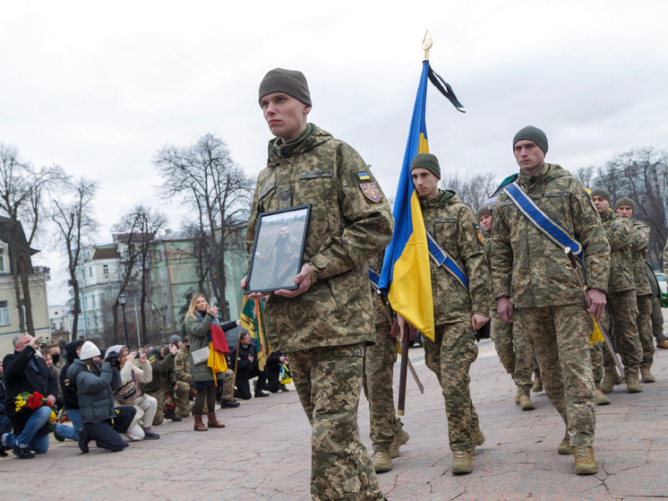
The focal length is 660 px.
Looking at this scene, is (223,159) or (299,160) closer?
(299,160)

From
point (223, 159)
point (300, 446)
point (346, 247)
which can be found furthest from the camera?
point (223, 159)

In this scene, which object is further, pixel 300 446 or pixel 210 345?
pixel 210 345

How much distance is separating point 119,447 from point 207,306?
7.69ft

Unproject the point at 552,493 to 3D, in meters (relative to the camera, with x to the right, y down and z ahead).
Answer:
(1.30, 1.44, 3.90)

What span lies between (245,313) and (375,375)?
153cm

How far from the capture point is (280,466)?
6.07 metres

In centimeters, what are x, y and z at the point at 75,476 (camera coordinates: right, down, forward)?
(-282, 246, 718)

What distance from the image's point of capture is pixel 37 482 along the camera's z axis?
7.09 meters

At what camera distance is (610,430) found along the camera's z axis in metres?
5.41

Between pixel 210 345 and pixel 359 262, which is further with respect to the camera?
pixel 210 345

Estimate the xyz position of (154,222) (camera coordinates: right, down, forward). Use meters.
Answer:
(-12.83, -1.98, 46.97)

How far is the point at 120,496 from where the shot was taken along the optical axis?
577 centimetres

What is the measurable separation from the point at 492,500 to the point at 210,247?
41.6 meters

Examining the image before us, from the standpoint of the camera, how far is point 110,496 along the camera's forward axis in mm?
5848

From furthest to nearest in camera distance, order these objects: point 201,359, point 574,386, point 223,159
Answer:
point 223,159 > point 201,359 > point 574,386

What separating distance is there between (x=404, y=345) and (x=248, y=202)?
38.3 meters

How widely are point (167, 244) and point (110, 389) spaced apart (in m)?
70.1

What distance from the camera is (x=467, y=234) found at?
520cm

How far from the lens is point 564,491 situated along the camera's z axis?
3.91 m

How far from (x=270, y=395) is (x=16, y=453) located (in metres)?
5.95

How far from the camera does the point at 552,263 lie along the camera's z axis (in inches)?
186

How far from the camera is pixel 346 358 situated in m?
3.21
